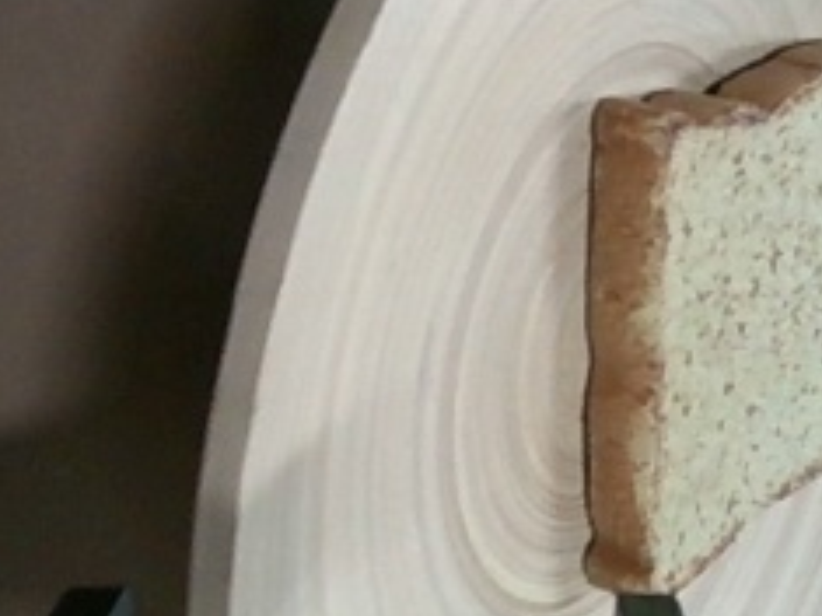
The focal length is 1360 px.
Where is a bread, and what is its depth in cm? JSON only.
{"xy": [781, 215], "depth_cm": 31.9}
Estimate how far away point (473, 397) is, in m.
0.27
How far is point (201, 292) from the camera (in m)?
0.22
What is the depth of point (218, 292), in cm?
22.3
